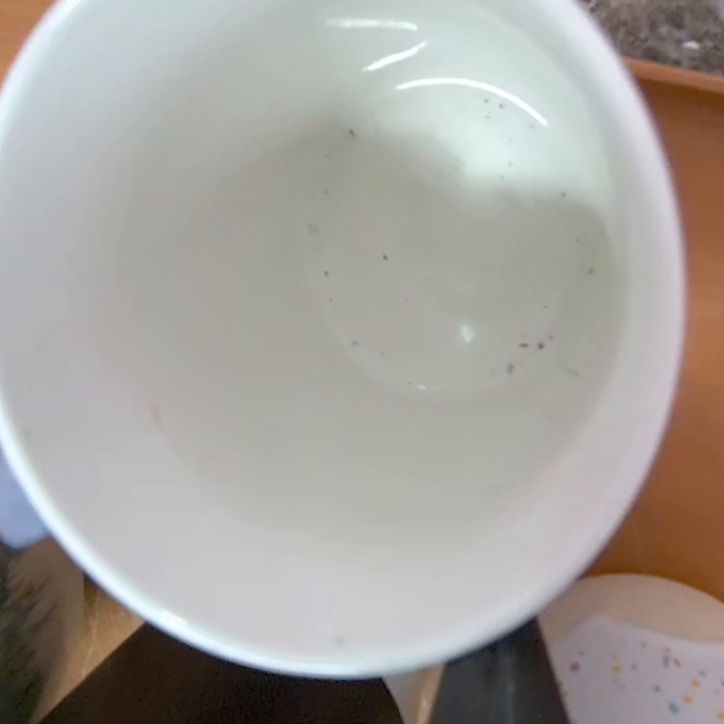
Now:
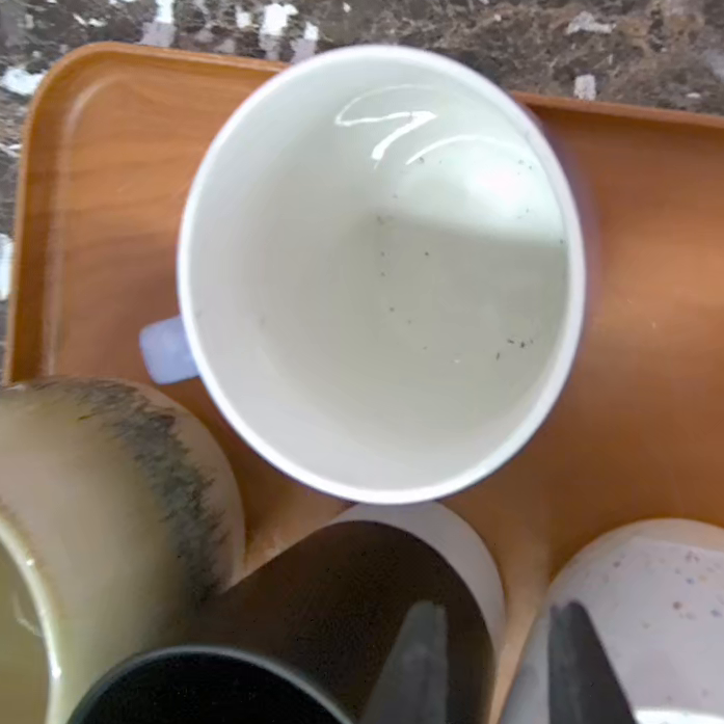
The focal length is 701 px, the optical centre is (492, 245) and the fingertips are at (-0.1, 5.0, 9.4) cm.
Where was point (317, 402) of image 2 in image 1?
[198, 459]
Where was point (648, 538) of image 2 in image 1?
[611, 619]
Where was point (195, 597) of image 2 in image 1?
out of view
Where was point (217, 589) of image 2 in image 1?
[37, 700]
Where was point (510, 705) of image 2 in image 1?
out of view
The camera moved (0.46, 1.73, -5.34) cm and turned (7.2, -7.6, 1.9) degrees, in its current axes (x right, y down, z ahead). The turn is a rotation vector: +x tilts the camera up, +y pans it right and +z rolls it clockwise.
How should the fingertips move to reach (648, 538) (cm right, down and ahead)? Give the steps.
Same point in image 1: (611, 619)
Lens distortion: small
With the camera's turn undone = (611, 619) rotated by (-7.2, 7.6, -1.9) degrees = (739, 751)
Shift in y = 751 - 538 = 213 px
Pixels from centre = 751 - 245 = 506 px
Depth = (focal length * move down - pixels from centre * move ahead) / shift = (701 * 1.73 - 506 * (-5.34)) / 213 = (1212.73 - (-2702.04)) / 213 = 3914.77 / 213 = 18.4 cm
Right of the camera: about 4.1 cm
Down from the camera: about 7.2 cm
Offset = (right, down, depth) - fingertips = (4.1, 7.2, 18.4) - (-0.1, 5.0, 9.4) = (4.2, 2.2, 9.0) cm
Between the fingers? no
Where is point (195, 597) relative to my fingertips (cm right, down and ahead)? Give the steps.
Same point in image 1: out of view, so can't triangulate
Estimated depth: about 19.5 cm
Right of the camera: about -8.3 cm
Down from the camera: about 9.2 cm
Offset = (right, down, depth) - fingertips = (-8.3, 9.2, 19.5) - (-0.1, 5.0, 9.4) = (-8.2, 4.2, 10.1) cm
Between the fingers? no
